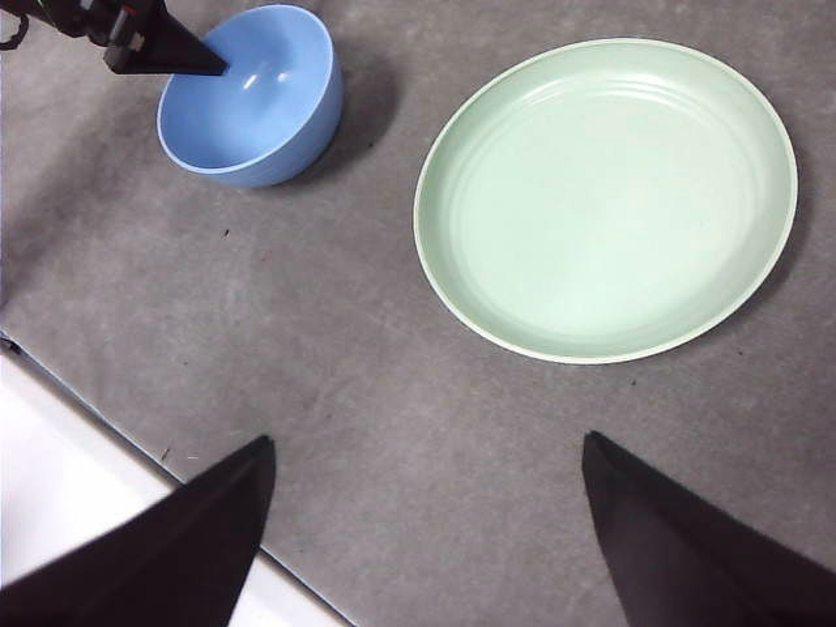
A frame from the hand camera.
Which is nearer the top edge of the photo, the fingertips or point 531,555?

The fingertips are nearer the top of the photo than point 531,555.

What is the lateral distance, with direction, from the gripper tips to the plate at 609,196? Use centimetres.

It comes to 10.4 centimeters right.

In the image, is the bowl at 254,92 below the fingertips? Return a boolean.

False.

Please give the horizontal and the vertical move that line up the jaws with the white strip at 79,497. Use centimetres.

About 22.7 centimeters left and 17.8 centimeters down.

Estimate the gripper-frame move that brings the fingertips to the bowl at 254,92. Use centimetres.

Shift 13.4 centimeters left, 6.5 centimeters up and 38.3 centimeters forward.

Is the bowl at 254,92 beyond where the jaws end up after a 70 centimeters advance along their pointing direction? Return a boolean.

False

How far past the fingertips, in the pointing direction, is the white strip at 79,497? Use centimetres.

Roughly 21.0 centimeters ahead of the tips.

